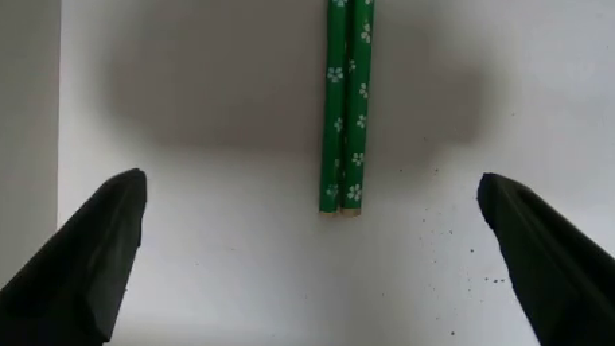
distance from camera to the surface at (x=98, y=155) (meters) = 0.157
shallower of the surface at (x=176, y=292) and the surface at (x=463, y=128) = surface at (x=463, y=128)
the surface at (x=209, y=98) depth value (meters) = 0.149
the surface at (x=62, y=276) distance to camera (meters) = 0.077
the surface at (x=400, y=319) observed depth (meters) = 0.171
